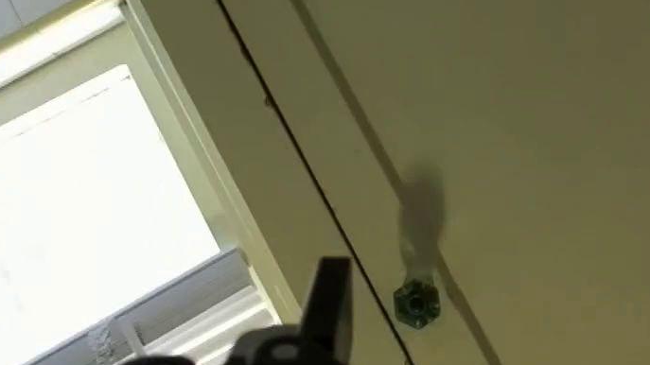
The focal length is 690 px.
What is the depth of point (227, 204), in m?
0.79
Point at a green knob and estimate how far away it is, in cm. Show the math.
Location: (418, 300)
Endpoints: (417, 280), (417, 328)
Span in pixels = 328 - 280 = 48 px
True span ~ 2.9 cm
Depth = focal length * true span / span in pixels = 690 * 2.9 / 48 = 41.7 cm
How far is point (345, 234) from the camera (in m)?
0.45
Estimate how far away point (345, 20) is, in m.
0.47
